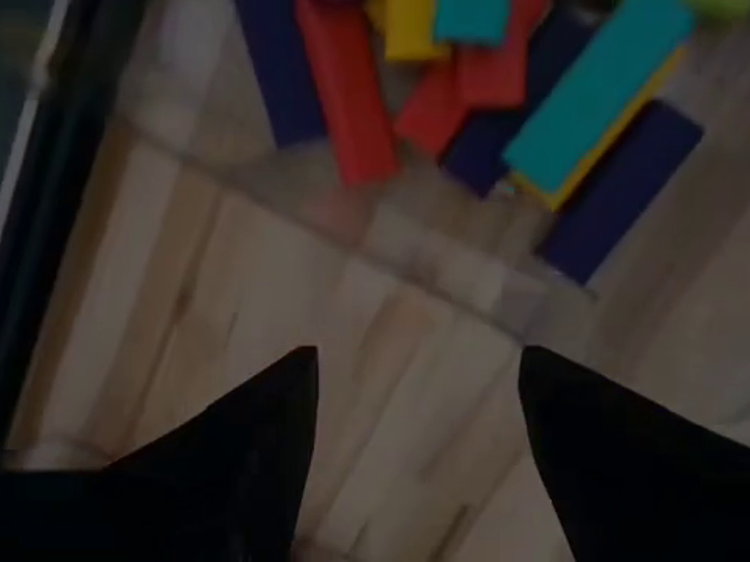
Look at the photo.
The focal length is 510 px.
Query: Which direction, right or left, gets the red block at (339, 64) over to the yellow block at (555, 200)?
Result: right
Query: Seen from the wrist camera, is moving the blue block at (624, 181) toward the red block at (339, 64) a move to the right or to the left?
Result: left
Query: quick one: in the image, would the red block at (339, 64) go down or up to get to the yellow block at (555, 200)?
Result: down
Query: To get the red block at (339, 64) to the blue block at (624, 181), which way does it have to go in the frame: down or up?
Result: down
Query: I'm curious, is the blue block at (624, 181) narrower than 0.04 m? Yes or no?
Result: yes
